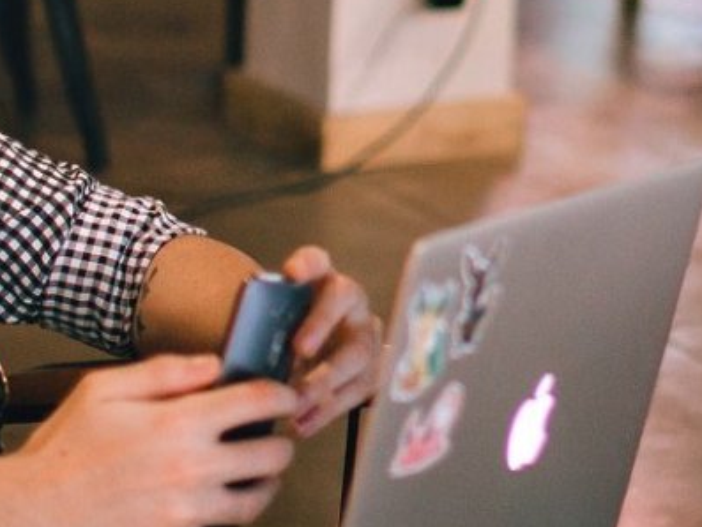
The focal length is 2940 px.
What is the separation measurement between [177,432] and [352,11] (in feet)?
9.83

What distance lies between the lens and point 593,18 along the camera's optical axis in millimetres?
5655

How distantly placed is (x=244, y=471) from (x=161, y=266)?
40 centimetres

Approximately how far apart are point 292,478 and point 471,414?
1.82 m

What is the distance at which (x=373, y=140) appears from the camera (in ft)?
14.8

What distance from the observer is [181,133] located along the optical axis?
467 centimetres

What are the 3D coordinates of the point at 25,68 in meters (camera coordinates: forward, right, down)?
(4.70, -0.50, -0.31)

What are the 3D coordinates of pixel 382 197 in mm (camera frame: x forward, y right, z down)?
(4320, 47, -97)

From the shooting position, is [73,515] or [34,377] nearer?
[73,515]

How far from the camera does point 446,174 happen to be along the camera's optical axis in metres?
4.47

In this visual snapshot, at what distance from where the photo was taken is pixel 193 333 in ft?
6.01

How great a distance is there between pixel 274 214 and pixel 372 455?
2876 millimetres

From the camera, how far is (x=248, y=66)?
15.4 ft

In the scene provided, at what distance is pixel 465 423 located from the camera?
4.65 feet

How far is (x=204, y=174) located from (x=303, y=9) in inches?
11.7

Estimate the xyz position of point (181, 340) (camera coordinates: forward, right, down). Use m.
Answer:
(1.84, -0.10, 0.05)

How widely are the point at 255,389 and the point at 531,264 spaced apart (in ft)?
0.55

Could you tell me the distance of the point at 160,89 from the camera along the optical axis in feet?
16.3

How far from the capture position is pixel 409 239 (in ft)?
13.3
